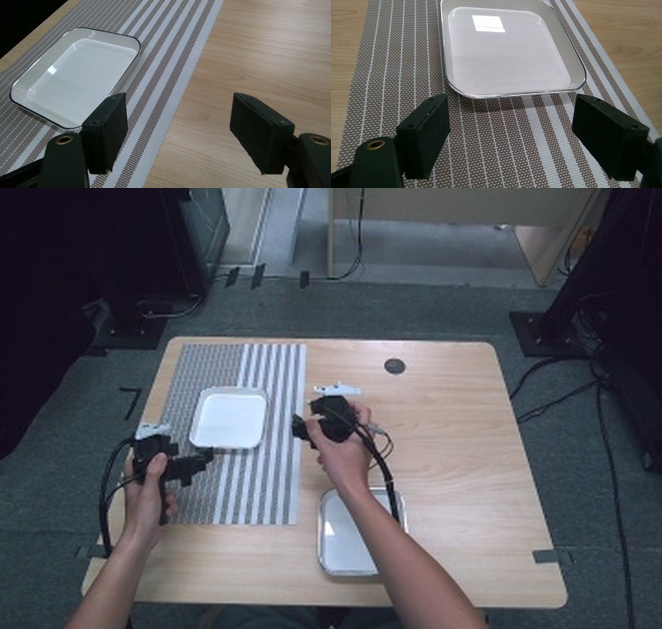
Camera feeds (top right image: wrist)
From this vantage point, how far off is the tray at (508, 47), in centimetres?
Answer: 20.5
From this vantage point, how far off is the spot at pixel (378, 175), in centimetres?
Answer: 4.8
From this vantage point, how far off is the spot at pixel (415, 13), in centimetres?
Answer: 20.0
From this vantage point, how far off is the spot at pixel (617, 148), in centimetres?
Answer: 6.6
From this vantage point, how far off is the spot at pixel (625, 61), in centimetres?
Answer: 24.2
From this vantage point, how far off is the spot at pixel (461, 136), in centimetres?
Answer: 14.4
